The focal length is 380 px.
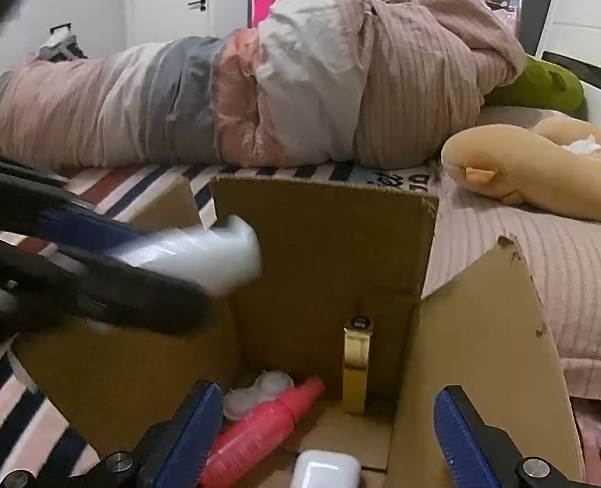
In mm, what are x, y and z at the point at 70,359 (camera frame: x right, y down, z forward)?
(-98, 45, 133)

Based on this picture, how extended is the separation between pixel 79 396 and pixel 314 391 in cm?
17.4

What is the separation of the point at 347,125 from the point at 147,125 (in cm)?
35.4

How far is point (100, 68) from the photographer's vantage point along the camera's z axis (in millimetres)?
630

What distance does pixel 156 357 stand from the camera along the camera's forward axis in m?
0.19

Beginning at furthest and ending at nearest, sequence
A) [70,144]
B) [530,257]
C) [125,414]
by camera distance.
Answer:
1. [70,144]
2. [530,257]
3. [125,414]

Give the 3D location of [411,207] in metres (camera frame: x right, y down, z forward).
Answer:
(0.057, -0.020, 0.192)

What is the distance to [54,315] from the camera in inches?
2.86

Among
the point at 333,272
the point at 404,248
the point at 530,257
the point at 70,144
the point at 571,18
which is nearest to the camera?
the point at 404,248

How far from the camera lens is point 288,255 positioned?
0.23 metres

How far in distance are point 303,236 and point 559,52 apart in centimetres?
121.9

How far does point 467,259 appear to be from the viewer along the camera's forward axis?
32.2 cm

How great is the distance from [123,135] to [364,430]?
0.65 m

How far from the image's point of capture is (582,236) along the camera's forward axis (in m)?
0.30

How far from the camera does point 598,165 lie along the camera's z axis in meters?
0.35

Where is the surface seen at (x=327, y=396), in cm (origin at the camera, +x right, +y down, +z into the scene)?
(2.0, 11.8, 27.7)

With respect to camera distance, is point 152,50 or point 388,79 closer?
point 388,79

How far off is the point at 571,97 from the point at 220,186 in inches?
32.65

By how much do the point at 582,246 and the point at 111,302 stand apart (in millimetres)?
367

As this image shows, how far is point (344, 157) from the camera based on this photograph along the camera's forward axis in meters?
0.67

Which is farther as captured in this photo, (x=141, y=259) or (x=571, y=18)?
(x=571, y=18)

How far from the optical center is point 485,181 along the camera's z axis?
1.271 feet

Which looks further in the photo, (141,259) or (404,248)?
(404,248)
